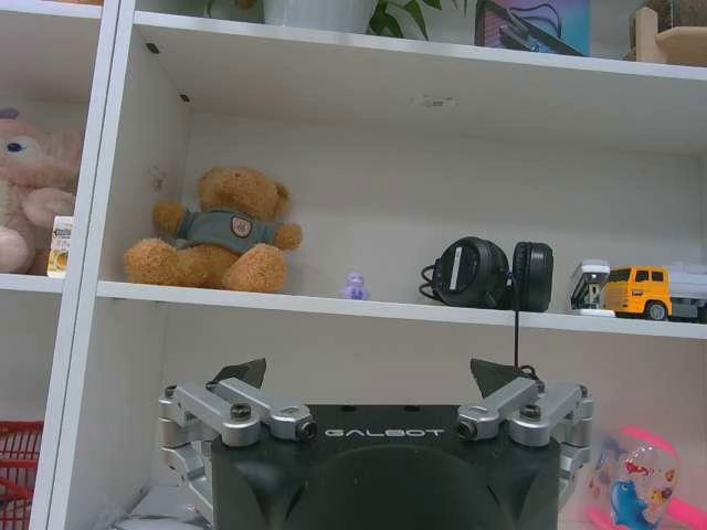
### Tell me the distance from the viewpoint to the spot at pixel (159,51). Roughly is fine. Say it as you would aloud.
Twenty-three inches.

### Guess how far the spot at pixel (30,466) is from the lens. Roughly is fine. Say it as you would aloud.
Twenty-one inches.

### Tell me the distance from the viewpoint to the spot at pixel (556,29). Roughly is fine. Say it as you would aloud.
Twenty-five inches.

